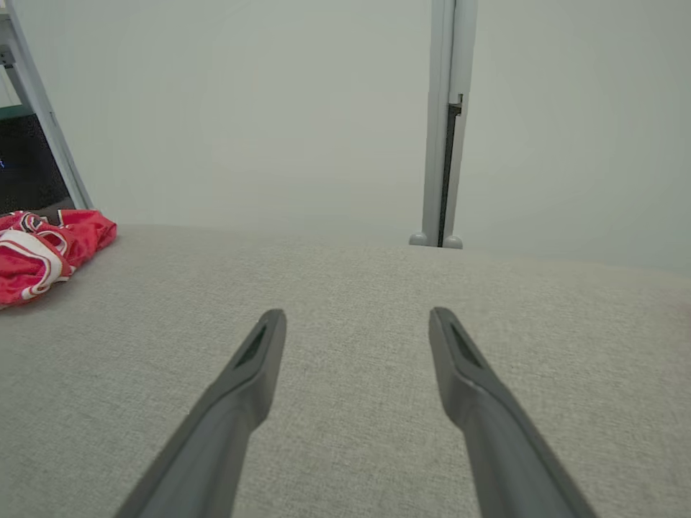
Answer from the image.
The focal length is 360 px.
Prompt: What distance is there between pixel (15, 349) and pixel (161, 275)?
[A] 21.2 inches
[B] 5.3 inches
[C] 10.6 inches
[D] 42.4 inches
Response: B

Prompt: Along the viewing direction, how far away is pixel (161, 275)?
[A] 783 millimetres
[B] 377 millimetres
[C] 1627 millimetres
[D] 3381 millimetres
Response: B

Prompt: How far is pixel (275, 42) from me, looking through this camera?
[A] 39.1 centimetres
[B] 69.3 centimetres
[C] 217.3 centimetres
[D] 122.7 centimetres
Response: B

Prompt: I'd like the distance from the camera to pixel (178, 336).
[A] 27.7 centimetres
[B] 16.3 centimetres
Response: A

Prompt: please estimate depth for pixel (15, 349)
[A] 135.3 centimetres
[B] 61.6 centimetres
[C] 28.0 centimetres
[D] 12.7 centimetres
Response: C

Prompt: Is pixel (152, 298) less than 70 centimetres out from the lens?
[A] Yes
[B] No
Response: A

